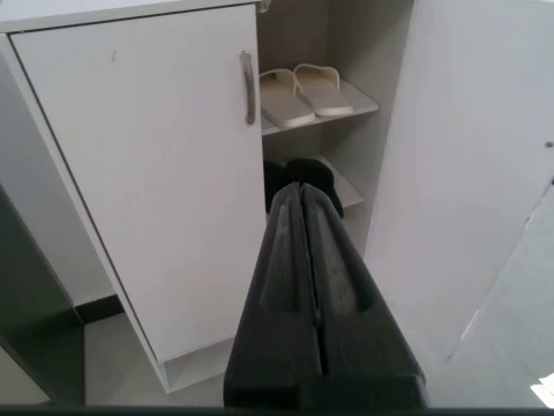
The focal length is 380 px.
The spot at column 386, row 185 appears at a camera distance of 52 cm.
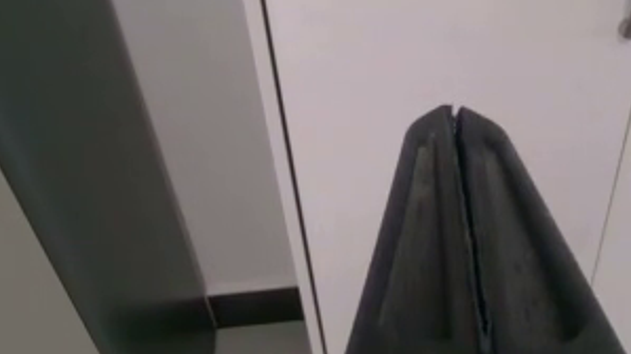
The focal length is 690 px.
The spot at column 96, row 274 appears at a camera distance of 47 cm.
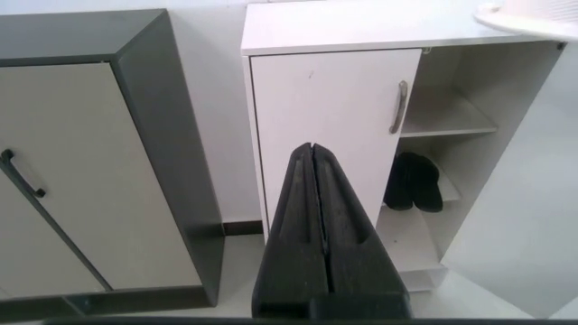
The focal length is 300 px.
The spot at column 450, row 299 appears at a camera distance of 67 cm.
